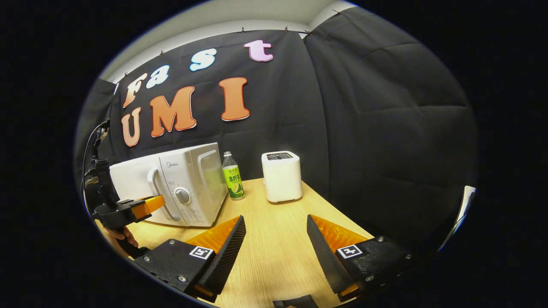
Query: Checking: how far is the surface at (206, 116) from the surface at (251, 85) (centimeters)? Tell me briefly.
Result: About 32.7 cm apart.
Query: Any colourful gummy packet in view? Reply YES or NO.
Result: NO
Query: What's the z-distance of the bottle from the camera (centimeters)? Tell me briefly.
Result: About 50.2 cm from the camera.
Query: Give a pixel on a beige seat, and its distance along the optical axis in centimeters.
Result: I can't answer that: there isn't a beige seat in the photo.
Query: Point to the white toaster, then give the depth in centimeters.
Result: (281, 176), 42.7 cm
